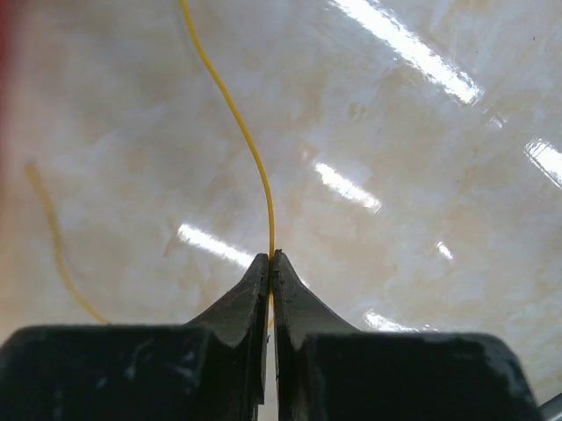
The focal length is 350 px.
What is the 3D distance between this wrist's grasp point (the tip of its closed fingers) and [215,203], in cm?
4.9

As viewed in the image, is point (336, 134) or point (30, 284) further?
point (30, 284)

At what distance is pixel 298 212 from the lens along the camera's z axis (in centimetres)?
18.1

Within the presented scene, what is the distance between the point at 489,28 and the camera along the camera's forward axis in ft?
0.467

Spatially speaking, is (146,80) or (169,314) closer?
(146,80)

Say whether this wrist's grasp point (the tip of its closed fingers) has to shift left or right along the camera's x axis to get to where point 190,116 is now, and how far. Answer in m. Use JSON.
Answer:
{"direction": "left", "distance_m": 0.038}

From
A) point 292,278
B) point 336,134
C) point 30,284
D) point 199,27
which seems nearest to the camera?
point 292,278

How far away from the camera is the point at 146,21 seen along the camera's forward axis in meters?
0.139

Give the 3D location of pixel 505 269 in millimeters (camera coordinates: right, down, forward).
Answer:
(133, 33, 201)

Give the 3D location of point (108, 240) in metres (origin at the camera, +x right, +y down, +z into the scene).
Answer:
(-0.095, 0.015, 0.188)

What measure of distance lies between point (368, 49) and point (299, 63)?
0.030 metres

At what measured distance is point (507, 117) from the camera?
0.159 meters

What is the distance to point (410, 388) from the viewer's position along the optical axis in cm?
3.0

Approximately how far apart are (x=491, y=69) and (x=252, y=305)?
5.74 inches

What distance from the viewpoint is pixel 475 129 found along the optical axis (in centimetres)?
16.2

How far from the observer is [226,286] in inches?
8.02

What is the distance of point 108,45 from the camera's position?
0.143m

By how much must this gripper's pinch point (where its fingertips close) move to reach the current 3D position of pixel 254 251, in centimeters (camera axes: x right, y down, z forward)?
(-1.1, 0.1, 4.3)

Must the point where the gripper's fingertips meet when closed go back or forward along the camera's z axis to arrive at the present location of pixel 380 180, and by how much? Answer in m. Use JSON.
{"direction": "forward", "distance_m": 0.025}

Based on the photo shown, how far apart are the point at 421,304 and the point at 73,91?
8.67 inches

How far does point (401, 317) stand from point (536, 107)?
13.7cm

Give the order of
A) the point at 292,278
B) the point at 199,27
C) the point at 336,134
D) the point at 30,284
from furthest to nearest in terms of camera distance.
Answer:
the point at 30,284 → the point at 336,134 → the point at 199,27 → the point at 292,278

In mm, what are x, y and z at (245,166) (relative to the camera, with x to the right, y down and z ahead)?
(-17, -23, 169)

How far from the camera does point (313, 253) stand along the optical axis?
194 millimetres

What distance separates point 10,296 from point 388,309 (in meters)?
0.231

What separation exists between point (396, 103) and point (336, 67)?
32mm
